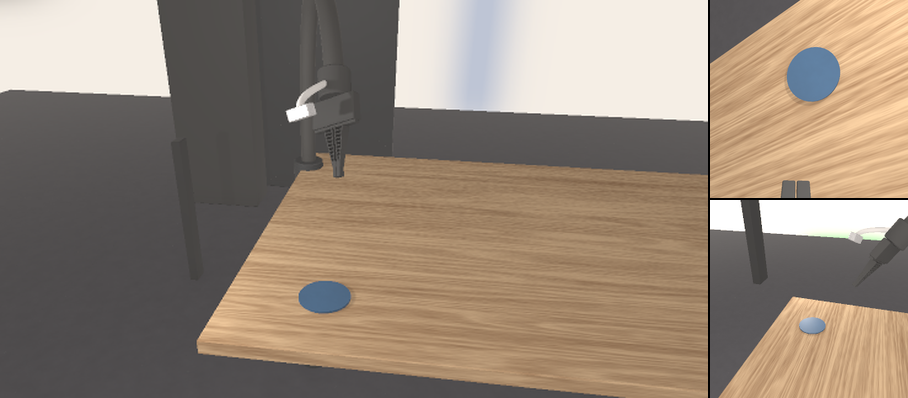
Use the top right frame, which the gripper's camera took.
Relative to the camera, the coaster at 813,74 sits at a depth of 13 in.
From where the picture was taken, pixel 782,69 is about 14 in away.
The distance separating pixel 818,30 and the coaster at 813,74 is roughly 3 in.
